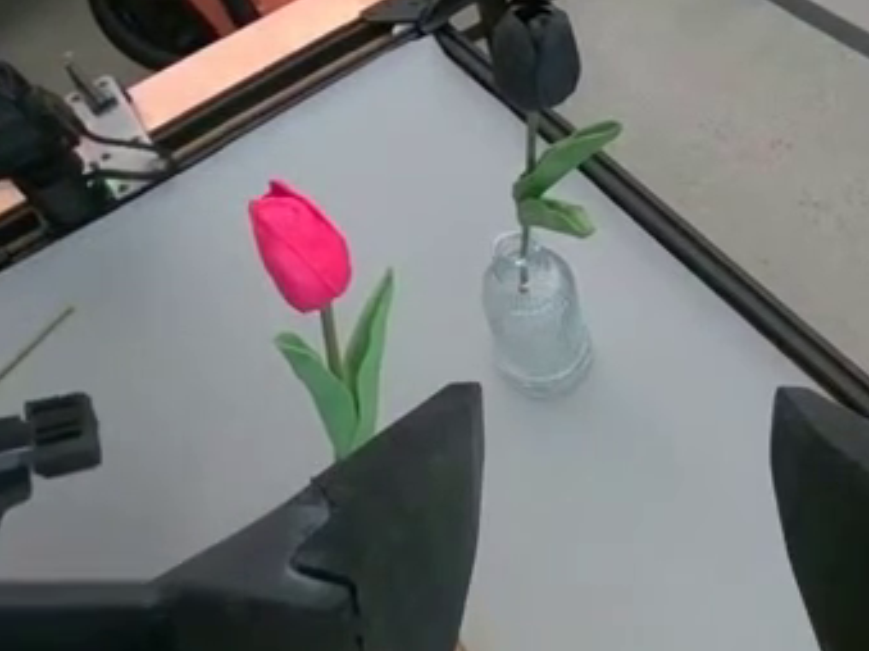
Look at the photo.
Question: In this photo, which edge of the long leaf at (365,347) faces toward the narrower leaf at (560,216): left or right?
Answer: right

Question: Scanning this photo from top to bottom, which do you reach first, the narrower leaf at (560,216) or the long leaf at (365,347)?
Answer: the narrower leaf

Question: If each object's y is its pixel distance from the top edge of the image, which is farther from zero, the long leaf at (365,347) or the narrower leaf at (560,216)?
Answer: the long leaf

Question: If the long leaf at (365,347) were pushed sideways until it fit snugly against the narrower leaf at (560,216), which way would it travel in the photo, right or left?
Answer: right

